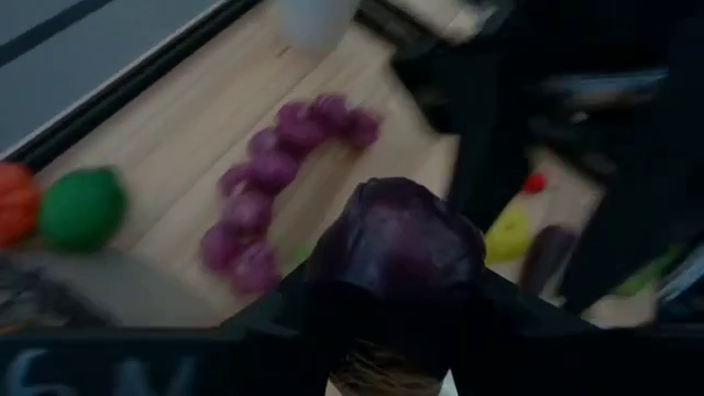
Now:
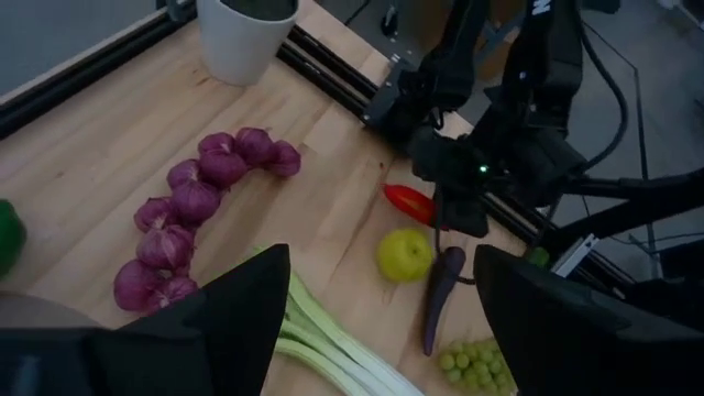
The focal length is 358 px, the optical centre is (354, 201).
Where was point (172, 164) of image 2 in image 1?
[253, 133]
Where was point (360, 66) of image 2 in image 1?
[447, 24]
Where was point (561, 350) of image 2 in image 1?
on the gripper
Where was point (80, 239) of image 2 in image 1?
[173, 204]
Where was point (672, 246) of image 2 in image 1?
out of view
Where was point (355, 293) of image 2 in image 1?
hidden
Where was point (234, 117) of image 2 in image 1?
[314, 84]
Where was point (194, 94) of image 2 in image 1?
[274, 64]
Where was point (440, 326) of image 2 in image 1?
hidden
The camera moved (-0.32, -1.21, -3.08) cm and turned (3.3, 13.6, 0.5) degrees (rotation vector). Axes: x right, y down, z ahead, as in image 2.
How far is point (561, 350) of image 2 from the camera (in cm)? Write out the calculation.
Same point in image 1: it moves with the camera, so can't triangulate
Estimated depth ≈ 7.0 cm
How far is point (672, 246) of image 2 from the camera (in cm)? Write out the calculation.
Same point in image 1: out of view, so can't triangulate
Estimated depth ≈ 273.4 cm
